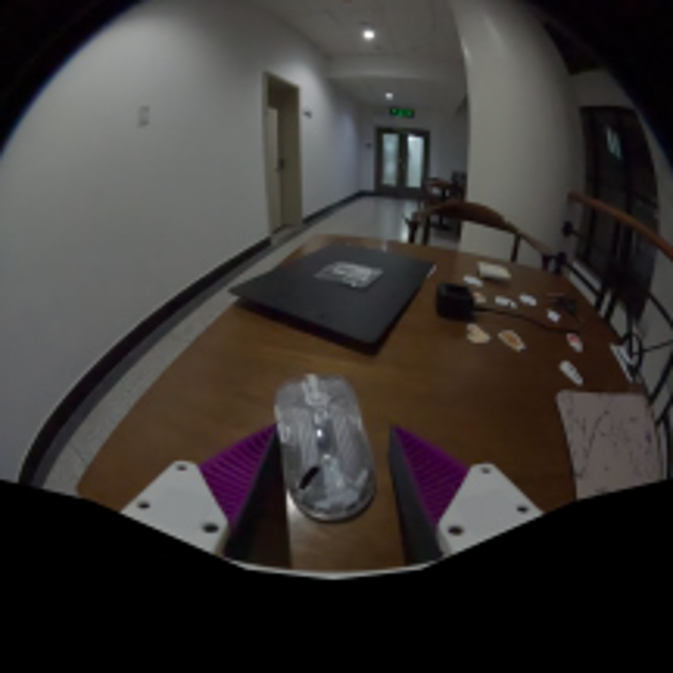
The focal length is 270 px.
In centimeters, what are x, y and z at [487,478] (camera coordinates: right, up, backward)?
(6.7, -6.3, -9.5)

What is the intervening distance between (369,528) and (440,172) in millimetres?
6898

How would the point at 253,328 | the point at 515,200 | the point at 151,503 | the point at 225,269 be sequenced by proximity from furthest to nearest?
the point at 225,269
the point at 515,200
the point at 253,328
the point at 151,503

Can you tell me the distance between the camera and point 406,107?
4.504 metres

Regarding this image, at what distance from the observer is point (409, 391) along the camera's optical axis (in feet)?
0.811

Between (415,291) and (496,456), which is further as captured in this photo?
(415,291)

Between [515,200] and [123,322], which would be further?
[123,322]

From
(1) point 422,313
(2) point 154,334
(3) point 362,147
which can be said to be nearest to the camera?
(1) point 422,313

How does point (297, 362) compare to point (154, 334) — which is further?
point (154, 334)

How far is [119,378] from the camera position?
4.074 feet

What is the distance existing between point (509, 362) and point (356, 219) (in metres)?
4.370

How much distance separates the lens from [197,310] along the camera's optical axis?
1.882 m

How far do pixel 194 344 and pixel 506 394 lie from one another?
35.6cm

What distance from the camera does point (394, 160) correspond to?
5469mm

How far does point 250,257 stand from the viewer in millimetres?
2670

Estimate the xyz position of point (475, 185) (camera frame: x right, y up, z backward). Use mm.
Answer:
(889, 960, -1376)

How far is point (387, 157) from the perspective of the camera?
5466 mm

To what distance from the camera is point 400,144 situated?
5.166 metres

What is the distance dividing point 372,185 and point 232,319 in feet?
22.518

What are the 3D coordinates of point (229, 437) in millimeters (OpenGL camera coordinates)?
(-88, -83, -201)

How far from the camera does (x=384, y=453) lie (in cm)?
19.3

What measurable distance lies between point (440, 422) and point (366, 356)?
0.353ft

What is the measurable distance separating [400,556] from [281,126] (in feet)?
12.998
